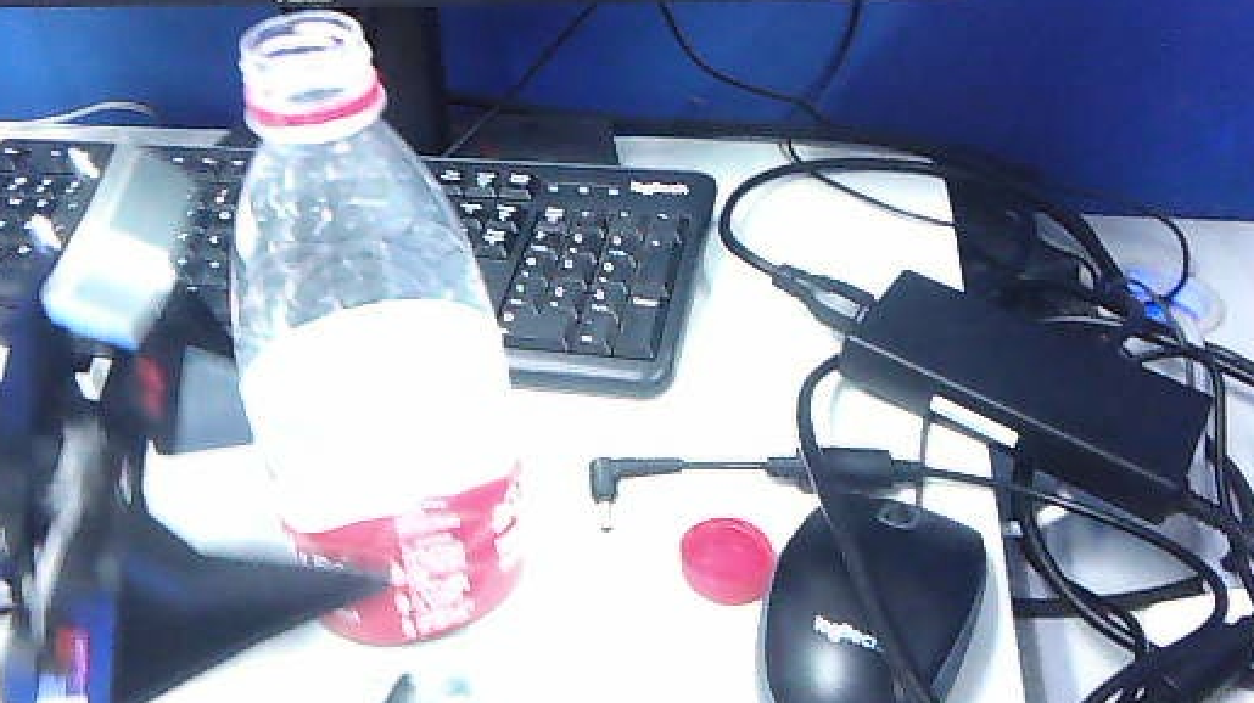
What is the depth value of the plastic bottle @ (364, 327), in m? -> Looks like 0.284 m.
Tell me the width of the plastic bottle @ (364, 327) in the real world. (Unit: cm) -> It's about 7.0 cm across.
